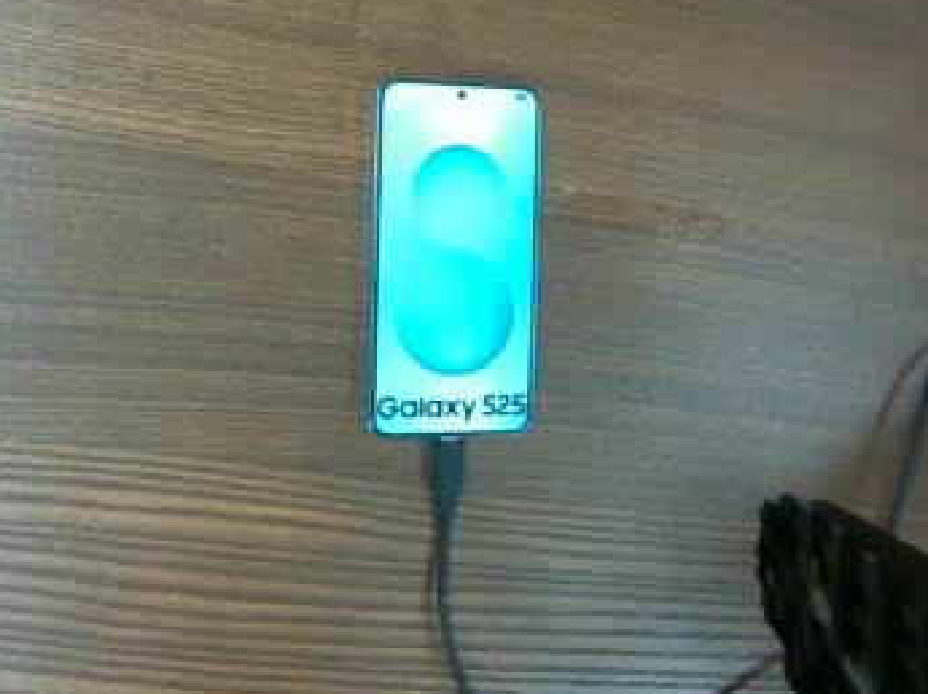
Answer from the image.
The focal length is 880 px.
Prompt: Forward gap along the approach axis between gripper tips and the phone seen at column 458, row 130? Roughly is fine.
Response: 27 cm.

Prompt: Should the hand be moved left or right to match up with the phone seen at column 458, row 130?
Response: Right.

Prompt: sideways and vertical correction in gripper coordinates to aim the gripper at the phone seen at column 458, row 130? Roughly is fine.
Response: Right: 3 cm; down: 5 cm.

